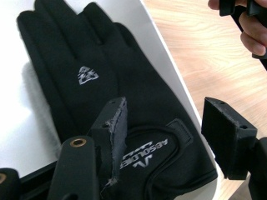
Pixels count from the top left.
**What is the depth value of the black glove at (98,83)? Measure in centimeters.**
14.7

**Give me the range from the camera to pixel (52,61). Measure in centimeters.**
14.9

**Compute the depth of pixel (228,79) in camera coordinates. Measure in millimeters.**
431

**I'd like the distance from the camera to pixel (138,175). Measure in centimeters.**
13.4

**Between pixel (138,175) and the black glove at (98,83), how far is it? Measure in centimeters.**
7.7

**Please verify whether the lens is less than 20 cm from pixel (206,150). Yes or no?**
Yes

